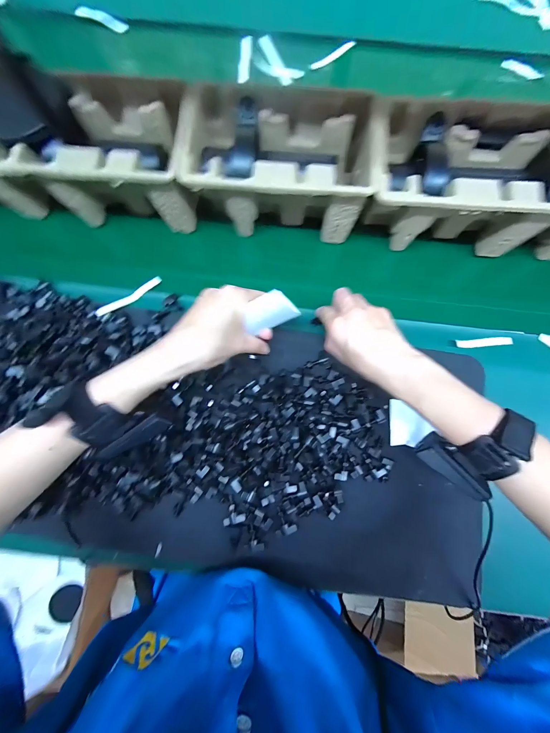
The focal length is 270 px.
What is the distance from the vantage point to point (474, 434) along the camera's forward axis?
0.231 m

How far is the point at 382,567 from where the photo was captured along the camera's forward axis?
319 millimetres

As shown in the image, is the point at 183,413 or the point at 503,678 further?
the point at 183,413

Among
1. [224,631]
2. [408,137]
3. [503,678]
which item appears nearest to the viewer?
[503,678]

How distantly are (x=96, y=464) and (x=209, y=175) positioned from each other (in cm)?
36.2

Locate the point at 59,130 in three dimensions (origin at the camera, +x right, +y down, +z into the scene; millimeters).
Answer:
(-243, -267, 306)

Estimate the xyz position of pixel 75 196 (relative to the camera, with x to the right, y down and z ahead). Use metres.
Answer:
(-0.266, -0.227, 0.361)

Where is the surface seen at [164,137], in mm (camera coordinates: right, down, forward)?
(-140, -291, 344)

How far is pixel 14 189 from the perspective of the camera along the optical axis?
35.8 centimetres

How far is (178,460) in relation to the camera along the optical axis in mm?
334

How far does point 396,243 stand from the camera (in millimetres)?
394

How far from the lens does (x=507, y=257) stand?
0.423 meters

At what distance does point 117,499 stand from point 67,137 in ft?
1.419

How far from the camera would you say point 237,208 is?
35.4 centimetres

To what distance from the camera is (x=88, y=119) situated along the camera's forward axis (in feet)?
1.096

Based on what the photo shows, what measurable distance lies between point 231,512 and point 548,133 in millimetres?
575

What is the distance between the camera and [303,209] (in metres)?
0.387

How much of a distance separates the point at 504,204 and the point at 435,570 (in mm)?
425

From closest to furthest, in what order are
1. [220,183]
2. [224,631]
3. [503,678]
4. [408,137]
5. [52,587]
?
[503,678]
[224,631]
[220,183]
[408,137]
[52,587]

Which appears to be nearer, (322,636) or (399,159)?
(322,636)

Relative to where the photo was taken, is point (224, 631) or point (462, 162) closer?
point (224, 631)

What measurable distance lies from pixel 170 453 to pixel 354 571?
0.850 feet

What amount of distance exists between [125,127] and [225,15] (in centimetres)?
67.7
